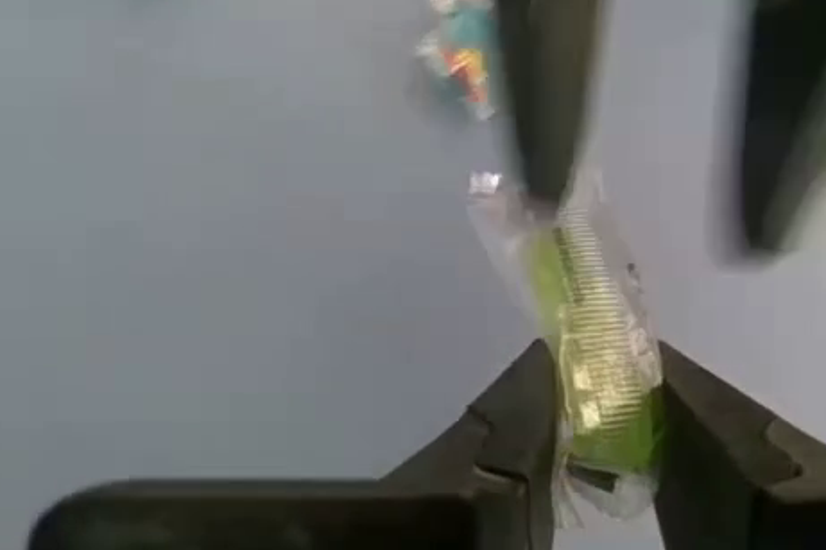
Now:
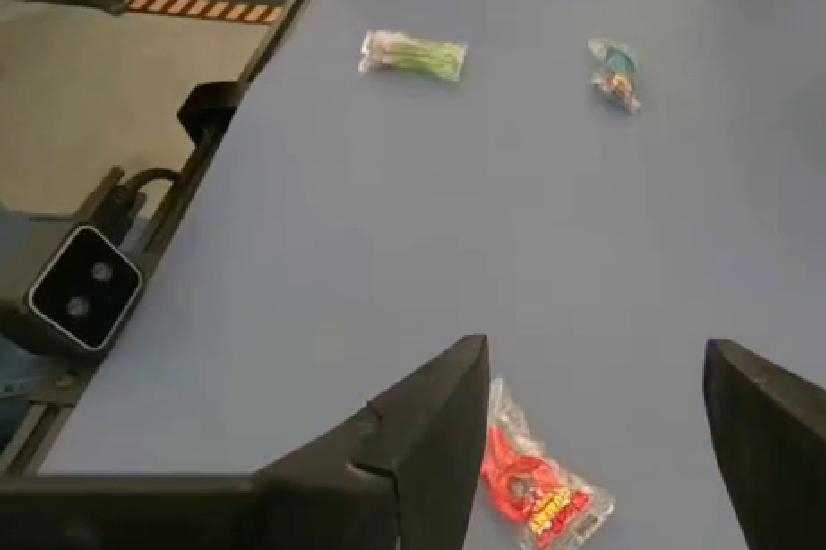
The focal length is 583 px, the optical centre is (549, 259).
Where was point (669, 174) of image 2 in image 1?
[519, 252]
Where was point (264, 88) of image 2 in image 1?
out of view
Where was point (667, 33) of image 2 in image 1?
hidden
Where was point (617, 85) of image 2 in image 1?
[461, 67]
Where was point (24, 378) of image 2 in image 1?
out of view
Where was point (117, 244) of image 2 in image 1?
out of view
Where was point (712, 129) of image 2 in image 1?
[597, 179]
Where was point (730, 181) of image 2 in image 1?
hidden
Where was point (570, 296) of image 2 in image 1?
hidden
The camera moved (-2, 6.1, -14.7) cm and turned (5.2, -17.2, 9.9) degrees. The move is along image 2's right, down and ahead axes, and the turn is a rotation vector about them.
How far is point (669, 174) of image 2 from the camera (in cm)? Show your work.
Same point in image 1: (519, 252)
Lens distortion: small
Corrected for the turn = (519, 252) rotated by (-5.2, 17.2, -9.9) degrees = (700, 296)
Shift in y = 296 - 174 = 122 px
Pixels from centre = 296 - 259 = 37 px
Depth = (focal length · move down - pixels from centre · move ahead) / shift = (583 · 6.1 - 37 · (-14.7)) / 122 = (3556.3 - (-543.9)) / 122 = 4100.2 / 122 = 33.6 cm
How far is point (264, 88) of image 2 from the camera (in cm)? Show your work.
Same point in image 1: out of view, so can't triangulate
Depth ≈ 36.7 cm
